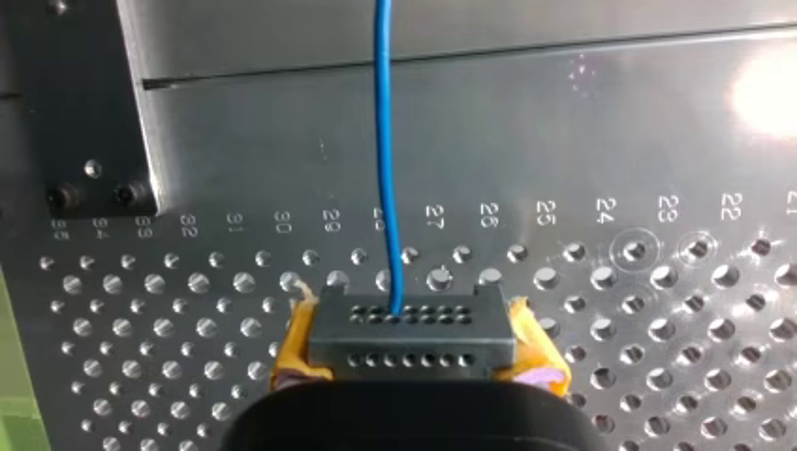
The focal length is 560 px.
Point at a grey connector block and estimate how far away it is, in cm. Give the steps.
Pixel: (414, 326)
Endpoints: (310, 339), (509, 329)
Size in the image = sqrt((509 - 310)^2 + (339 - 329)^2) = 199 px
Actual size: about 3.9 cm
Depth = focal length * actual size / size in the image = 560 * 3.9 / 199 = 11.0 cm
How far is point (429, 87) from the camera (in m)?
0.197
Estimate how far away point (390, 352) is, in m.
0.108
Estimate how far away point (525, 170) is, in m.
0.199
